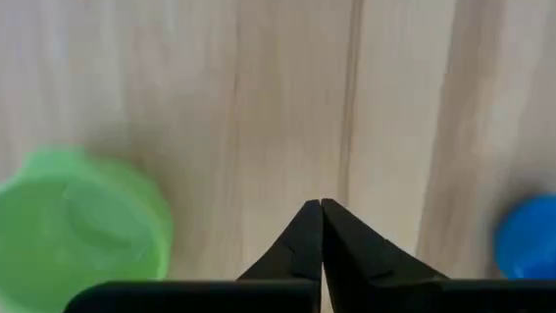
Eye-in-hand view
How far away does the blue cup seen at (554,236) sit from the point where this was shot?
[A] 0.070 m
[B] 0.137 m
B
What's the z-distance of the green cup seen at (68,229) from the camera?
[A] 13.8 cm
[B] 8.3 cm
A
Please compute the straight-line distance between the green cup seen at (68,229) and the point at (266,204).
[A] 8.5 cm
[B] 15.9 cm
A
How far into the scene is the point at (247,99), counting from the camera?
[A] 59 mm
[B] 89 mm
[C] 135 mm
C
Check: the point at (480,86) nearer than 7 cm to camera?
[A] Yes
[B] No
B
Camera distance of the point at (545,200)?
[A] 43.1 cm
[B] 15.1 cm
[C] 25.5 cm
B
